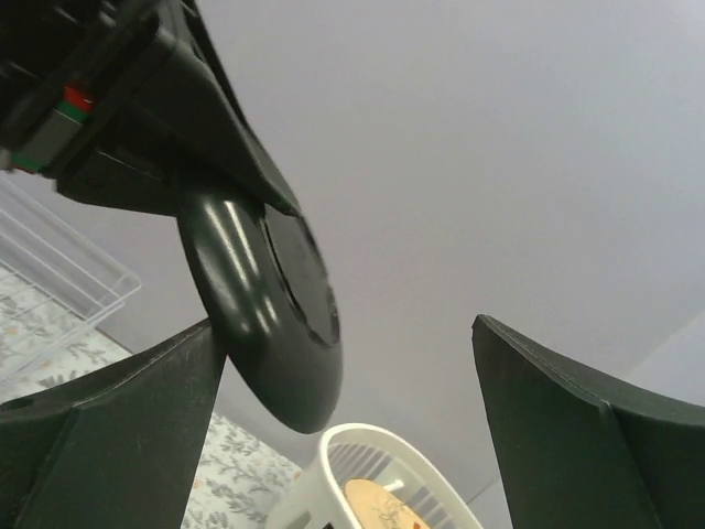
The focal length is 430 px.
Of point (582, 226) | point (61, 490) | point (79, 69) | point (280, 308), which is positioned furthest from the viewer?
point (582, 226)

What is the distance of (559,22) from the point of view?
592 mm

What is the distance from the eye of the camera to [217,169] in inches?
5.84

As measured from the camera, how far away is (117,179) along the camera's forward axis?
138mm

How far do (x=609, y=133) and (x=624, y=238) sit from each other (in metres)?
0.17

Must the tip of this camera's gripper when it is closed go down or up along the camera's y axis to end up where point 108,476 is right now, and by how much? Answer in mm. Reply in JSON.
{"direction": "down", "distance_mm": 18}

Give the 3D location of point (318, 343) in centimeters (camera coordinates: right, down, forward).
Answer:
(-1.4, 3.0, 17.7)

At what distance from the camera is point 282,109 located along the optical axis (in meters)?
0.61

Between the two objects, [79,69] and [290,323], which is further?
[290,323]

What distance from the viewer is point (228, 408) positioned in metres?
0.73

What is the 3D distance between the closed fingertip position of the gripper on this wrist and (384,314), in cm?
56.8

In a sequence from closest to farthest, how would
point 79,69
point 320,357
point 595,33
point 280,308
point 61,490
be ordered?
point 61,490, point 79,69, point 280,308, point 320,357, point 595,33

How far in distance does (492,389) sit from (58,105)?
143mm

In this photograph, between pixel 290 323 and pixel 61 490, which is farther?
pixel 290 323

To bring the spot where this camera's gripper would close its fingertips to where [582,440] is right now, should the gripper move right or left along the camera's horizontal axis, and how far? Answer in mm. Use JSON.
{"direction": "right", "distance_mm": 43}

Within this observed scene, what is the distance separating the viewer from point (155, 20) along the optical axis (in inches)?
4.24

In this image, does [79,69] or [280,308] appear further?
[280,308]

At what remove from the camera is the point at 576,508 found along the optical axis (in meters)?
0.08

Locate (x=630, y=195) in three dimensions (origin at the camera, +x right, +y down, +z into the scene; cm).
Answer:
(43.1, -11.4, 66.5)

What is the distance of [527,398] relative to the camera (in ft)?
0.33

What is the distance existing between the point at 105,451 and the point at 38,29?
0.348ft

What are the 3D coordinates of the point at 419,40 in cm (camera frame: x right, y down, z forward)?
(9.2, -31.7, 59.5)

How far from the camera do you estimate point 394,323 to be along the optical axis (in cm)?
71.7

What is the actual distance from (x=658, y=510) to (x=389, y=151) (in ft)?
2.01

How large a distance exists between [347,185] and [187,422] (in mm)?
562

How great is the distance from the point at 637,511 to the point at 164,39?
0.14 meters

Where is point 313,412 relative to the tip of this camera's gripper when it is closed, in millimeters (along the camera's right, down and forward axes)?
(-14, 38, 24)
